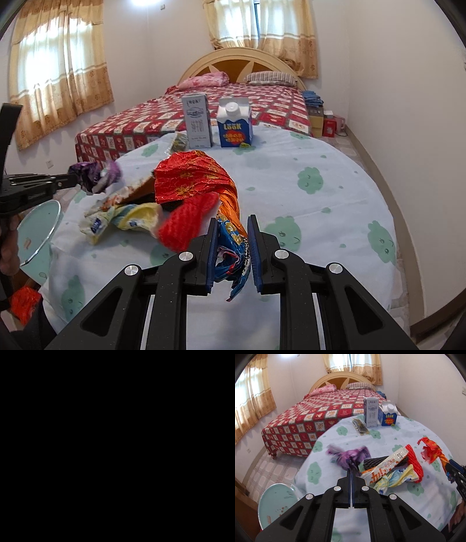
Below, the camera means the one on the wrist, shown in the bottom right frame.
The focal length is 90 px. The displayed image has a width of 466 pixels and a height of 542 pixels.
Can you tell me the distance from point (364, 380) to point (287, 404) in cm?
226.1

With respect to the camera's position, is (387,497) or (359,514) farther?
(359,514)

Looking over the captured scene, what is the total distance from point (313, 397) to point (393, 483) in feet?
6.490

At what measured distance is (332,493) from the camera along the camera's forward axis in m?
0.069

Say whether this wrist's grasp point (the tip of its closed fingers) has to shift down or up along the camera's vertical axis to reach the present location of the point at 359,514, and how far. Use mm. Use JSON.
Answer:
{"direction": "down", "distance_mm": 93}

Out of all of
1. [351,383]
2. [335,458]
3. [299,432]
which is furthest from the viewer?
[351,383]

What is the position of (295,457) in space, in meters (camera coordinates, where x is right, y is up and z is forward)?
(-0.805, -0.113, 1.132)

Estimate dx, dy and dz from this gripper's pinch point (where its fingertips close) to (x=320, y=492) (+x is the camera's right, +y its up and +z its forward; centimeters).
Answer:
(-6.8, -6.4, 4.8)

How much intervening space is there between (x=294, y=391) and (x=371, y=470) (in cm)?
320.0

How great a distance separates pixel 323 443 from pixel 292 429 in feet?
1.930

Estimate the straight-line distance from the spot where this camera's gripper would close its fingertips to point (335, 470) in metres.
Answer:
0.106

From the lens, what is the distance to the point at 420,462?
21.7cm

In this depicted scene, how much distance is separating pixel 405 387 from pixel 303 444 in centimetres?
233.6

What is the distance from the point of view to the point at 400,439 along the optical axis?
11.94 inches

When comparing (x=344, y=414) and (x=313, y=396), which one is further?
(x=313, y=396)

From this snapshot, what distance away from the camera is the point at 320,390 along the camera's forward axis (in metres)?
1.703

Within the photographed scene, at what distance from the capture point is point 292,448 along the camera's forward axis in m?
0.862

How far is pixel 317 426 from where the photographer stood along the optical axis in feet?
2.066

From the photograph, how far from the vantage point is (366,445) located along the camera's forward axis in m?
0.294

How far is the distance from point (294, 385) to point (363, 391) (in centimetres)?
235.8

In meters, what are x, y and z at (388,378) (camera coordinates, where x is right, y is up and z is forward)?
(1.003, 1.901, 1.653)

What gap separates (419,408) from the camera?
1.132 meters

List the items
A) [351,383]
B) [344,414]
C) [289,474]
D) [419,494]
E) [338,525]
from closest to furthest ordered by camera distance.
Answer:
[338,525] < [419,494] < [344,414] < [289,474] < [351,383]

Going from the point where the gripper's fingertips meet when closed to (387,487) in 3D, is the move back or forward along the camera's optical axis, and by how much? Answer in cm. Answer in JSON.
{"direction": "forward", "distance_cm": 2.5}

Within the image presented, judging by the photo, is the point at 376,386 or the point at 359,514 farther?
the point at 376,386

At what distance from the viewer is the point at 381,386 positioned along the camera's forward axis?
188.9 cm

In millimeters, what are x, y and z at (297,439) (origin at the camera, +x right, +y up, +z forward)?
(-523, 93, 756)
